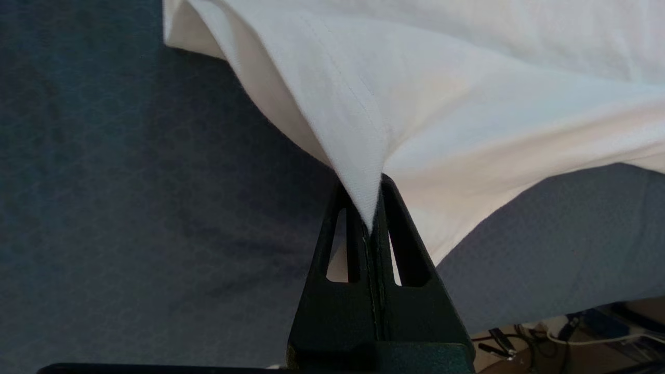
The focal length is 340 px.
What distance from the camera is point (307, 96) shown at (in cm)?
12.6

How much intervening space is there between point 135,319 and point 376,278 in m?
0.134

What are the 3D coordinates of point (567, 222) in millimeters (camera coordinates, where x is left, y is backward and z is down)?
(-188, -269, 25)

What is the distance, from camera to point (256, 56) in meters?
0.127

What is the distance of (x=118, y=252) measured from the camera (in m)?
0.146

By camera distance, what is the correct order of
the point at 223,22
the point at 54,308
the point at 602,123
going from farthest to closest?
the point at 602,123 > the point at 54,308 > the point at 223,22

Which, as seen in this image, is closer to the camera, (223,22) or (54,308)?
(223,22)

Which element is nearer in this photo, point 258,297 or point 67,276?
point 67,276

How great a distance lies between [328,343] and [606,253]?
34.5cm

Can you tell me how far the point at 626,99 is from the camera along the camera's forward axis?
0.211m

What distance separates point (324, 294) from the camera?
81 mm

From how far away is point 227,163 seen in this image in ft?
0.504

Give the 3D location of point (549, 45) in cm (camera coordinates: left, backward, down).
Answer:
(-13.1, -20.3, -8.8)

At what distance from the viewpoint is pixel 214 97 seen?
0.145 m

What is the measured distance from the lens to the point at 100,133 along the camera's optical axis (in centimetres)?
13.2

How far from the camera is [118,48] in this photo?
0.421 feet

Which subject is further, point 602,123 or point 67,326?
point 602,123

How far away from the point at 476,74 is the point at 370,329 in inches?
5.95

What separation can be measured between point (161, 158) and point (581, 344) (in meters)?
1.491

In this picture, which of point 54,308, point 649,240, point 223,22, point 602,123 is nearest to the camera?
point 223,22

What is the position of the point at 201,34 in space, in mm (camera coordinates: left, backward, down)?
(51, -132, -61)

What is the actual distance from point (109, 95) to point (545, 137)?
213mm
